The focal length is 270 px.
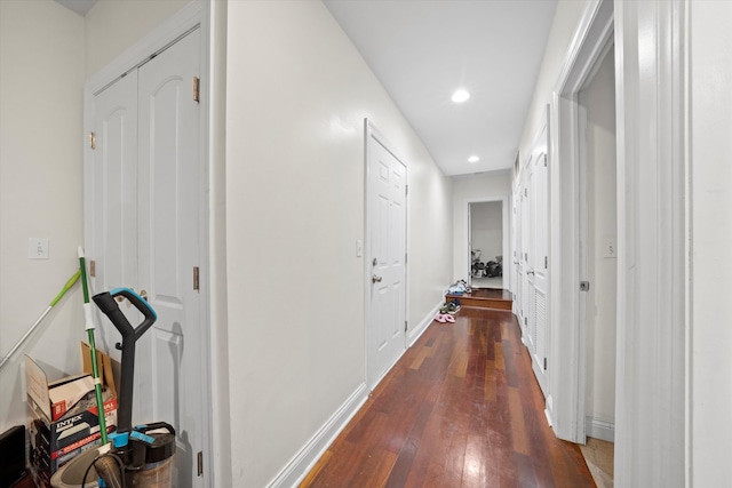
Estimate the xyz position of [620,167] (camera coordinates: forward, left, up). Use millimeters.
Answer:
(806, -760, 229)

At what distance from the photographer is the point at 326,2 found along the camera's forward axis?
5.29ft

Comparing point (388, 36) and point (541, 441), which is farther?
point (388, 36)

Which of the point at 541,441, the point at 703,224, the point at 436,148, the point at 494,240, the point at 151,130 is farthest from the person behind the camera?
the point at 494,240

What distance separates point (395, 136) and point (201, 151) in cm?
207

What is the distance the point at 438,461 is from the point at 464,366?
1.30m

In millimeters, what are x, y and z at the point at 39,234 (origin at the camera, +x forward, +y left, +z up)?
(1530, 1853, 52)

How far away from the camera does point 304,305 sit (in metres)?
1.42

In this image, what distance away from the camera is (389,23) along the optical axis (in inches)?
69.2

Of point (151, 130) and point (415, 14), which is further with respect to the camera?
point (415, 14)

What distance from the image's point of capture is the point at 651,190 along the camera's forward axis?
2.12 feet

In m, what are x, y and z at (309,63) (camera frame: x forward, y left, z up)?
(1.47, 0.31, 0.99)

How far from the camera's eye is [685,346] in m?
0.55

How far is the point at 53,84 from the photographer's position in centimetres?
158

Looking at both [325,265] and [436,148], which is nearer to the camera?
[325,265]

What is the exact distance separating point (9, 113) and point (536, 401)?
371 centimetres

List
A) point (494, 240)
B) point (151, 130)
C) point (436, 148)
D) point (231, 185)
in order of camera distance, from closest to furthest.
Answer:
point (231, 185) → point (151, 130) → point (436, 148) → point (494, 240)

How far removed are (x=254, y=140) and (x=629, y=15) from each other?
1.29 m

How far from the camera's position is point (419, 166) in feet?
11.8

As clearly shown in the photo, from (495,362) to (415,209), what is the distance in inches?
75.2

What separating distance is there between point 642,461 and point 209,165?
1.60m

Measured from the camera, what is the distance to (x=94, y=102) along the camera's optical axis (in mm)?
1617

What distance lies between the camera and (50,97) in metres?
1.57
